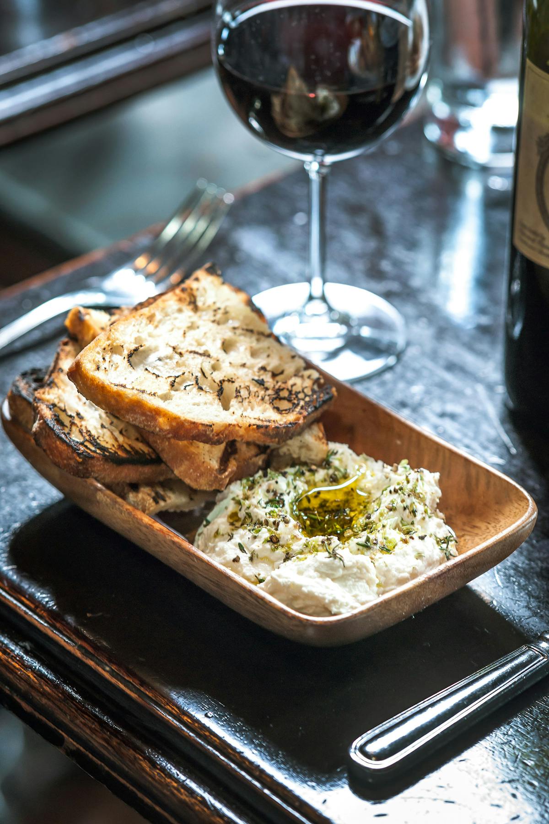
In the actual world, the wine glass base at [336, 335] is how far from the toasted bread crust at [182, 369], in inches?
5.8 in.
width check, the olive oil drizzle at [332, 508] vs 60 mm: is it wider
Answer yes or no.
No.
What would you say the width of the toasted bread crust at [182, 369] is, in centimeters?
6.9 cm.
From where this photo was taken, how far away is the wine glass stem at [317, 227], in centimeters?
76.0 cm.
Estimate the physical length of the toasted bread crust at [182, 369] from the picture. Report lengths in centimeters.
10.3 cm.
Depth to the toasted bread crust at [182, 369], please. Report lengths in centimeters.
63.4 cm.
